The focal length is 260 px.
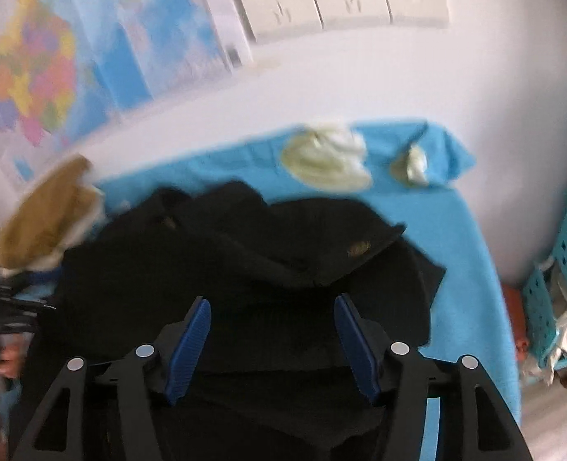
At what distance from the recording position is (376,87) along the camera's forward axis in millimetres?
269

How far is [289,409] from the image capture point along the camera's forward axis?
112 mm

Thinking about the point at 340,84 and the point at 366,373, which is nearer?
the point at 366,373

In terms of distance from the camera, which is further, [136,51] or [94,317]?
[136,51]

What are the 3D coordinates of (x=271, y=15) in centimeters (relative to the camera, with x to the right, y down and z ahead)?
(-1.0, -25.3, 22.2)

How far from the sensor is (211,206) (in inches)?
10.20

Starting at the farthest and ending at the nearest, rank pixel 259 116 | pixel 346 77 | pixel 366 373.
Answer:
pixel 259 116 → pixel 346 77 → pixel 366 373

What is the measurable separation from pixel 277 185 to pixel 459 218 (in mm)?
242

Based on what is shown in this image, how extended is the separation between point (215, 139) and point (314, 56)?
0.187 metres

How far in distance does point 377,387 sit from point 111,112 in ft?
1.578

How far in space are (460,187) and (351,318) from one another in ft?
1.239

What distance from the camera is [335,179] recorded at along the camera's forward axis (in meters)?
0.341

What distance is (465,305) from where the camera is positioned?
0.494 feet

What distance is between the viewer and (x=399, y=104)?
0.278 m

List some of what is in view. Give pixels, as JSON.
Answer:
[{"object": "black coat", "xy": [253, 267]}]

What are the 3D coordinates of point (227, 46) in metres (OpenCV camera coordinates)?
(-0.067, -0.233, 0.255)

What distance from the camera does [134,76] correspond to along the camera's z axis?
0.927 ft

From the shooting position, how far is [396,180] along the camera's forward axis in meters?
0.313
